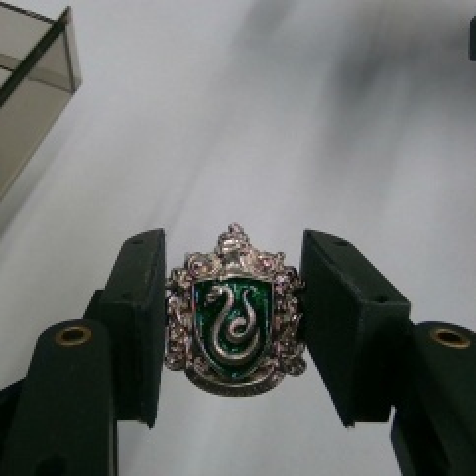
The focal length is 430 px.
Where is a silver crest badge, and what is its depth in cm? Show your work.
Pixel: (235, 348)
Opposite edges: (167, 310), (298, 310)
Span in pixels = 298 - 167 = 131 px
True span ≈ 2.6 cm
Distance from the camera = focal length · true span / span in pixels = 430 · 2.6 / 131 = 8.5 cm
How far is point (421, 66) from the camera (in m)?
0.29
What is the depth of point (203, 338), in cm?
8.5
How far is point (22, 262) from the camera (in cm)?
19.7
